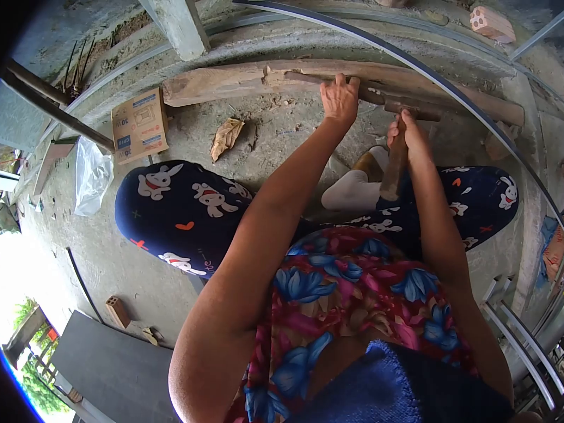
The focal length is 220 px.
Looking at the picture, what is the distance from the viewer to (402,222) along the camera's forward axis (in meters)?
0.362

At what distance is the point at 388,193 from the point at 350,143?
0.954 feet

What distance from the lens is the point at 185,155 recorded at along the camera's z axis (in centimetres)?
58.8

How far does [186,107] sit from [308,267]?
0.547 meters

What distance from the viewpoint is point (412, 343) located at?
0.487ft

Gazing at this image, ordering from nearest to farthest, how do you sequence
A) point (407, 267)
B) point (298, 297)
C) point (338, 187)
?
point (298, 297) < point (407, 267) < point (338, 187)

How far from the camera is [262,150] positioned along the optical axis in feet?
1.876

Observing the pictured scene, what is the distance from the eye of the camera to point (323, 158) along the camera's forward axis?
365mm

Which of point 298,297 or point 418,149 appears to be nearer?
point 298,297

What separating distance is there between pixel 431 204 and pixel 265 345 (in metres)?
0.307

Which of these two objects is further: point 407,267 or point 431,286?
point 407,267

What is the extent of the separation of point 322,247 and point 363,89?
0.349 meters

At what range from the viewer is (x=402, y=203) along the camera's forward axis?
0.380 m

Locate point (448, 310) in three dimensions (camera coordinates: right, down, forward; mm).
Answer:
(174, 108, 163)

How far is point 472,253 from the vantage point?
1.950 feet

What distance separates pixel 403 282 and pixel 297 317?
12.3 centimetres

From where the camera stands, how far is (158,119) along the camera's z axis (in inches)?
19.44

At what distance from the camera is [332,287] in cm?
21.3

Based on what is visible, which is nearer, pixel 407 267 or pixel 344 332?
pixel 344 332

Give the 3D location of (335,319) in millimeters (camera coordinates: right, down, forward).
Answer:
(47, 101, 181)

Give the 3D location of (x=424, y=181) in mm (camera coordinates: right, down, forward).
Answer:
(226, -49, 292)

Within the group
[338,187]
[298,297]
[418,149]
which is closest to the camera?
[298,297]

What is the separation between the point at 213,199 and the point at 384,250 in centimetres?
26.7
